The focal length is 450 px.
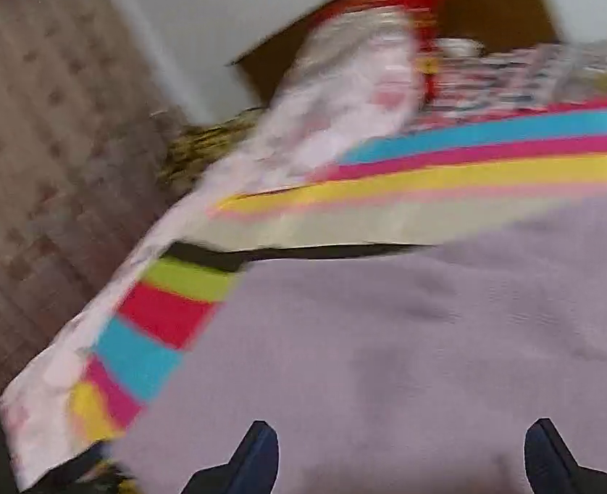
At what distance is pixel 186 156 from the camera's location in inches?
85.05

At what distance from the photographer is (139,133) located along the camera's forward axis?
2.254 meters

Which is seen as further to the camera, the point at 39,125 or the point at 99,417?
the point at 39,125

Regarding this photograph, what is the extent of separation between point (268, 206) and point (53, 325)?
5.501ft

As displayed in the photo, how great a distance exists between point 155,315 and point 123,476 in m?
0.322

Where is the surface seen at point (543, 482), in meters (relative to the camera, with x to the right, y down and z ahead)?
(0.054, 0.054, 0.083)

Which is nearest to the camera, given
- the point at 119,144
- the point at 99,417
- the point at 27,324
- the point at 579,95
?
the point at 99,417

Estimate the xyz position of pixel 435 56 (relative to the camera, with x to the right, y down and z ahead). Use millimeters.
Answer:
(373, -596, 1252)

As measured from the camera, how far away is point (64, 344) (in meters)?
0.908

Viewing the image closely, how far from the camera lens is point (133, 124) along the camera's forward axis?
2.232 metres

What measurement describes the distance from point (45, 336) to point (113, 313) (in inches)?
56.93

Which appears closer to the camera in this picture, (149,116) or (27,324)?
(27,324)

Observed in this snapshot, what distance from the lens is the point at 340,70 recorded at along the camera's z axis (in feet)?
4.391

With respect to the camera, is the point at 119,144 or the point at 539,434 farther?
the point at 119,144

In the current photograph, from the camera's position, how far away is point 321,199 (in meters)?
0.577

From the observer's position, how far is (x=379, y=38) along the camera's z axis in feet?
3.986

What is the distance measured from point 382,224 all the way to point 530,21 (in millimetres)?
1280

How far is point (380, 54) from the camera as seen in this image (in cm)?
119.7

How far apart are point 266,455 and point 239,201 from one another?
66.6 centimetres

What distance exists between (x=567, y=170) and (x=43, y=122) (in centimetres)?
227.4

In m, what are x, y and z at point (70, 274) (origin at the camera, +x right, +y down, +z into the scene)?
(-1.122, 0.085, 1.941)

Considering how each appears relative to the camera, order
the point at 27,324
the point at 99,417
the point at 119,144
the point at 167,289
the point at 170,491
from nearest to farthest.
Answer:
the point at 170,491 → the point at 99,417 → the point at 167,289 → the point at 27,324 → the point at 119,144

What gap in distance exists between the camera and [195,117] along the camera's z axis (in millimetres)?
2499
